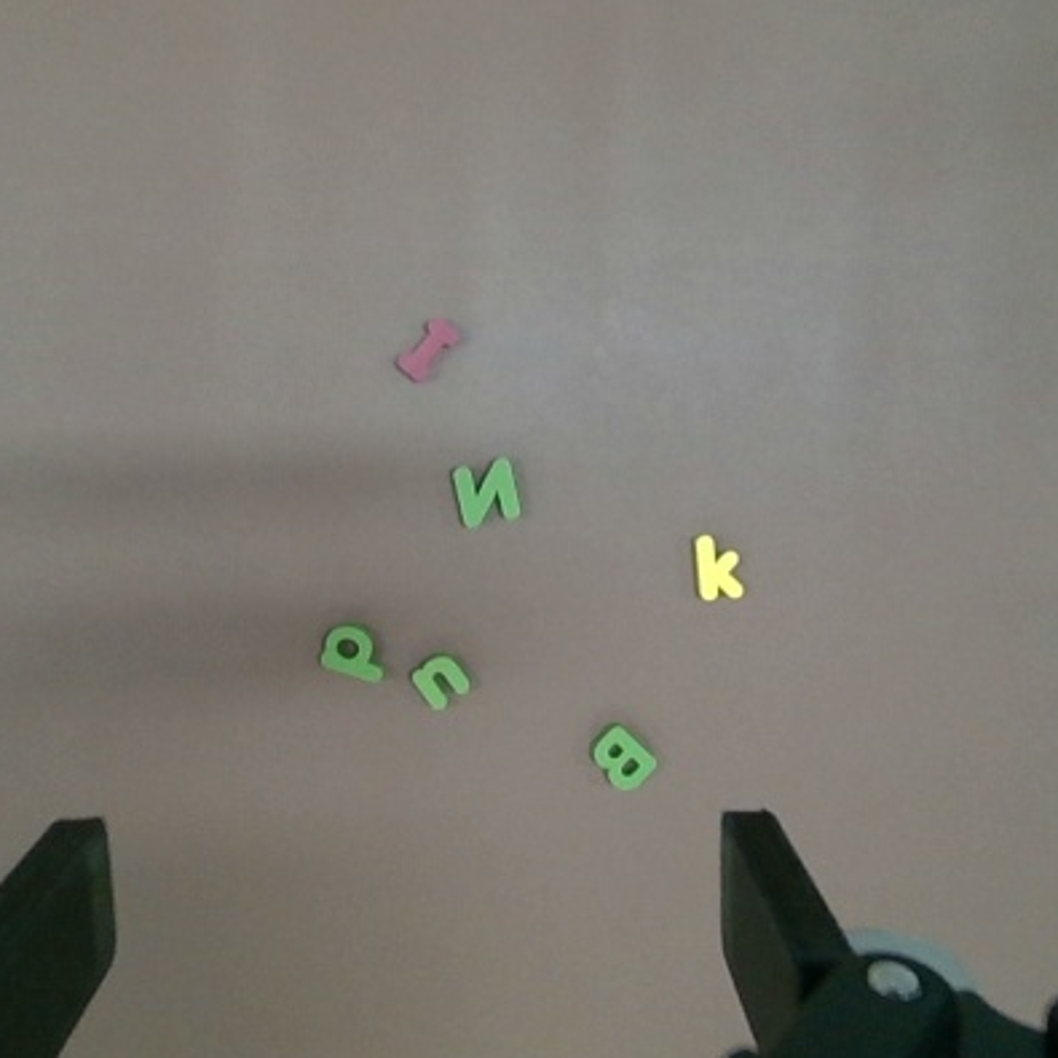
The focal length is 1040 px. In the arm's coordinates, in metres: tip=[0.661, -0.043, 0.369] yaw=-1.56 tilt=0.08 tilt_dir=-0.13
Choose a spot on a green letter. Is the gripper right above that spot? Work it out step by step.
Green letter: pixel (628, 762)
Spot straight below the gripper: (452, 544)
Gap right in the image ≈ 0.088 m
Gap up in the image ≈ -0.113 m
Image right, in the arm's axes = (cos(yaw), sin(yaw)) = (cos(-1.56), sin(-1.56)) = (0.011, -1.000)
Image up, in the arm's axes = (-sin(yaw), cos(yaw)) = (1.000, 0.011)
Move = gap right × image right + gap up × image up = 0.088 × (0.011, -1.000) + (-0.113) × (1.000, 0.011) = (-0.112, -0.089) m
Target = tip + move = (0.661, -0.043) + (-0.112, -0.089) = (0.549, -0.132) m
Length of the move = √((-0.112)² + (-0.089)²) = 0.143 m
Lined up (within 0.02 m)? 0.143 ≥ 0.02, so no
